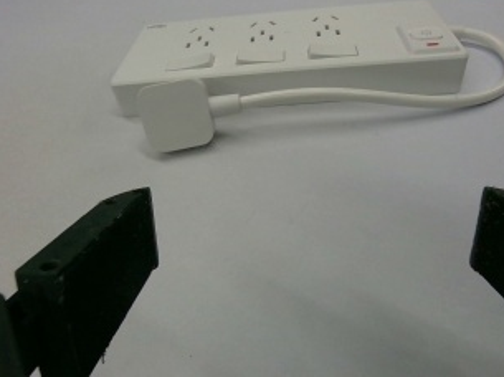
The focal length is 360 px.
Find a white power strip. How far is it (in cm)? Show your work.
Pixel: (294, 50)
Opposite edges: (116, 95), (495, 37)
Size in the image = √((495 - 116)² + (95 - 37)²) = 383 px
Real size ≈ 25.5 cm
Distance from the camera = focal length · real size / size in the image = 360 · 25.5 / 383 = 24.0 cm
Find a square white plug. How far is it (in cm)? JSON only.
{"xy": [177, 114], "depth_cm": 19.0}
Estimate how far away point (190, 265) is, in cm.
15.0
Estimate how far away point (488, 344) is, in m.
0.119
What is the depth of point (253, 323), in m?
0.131
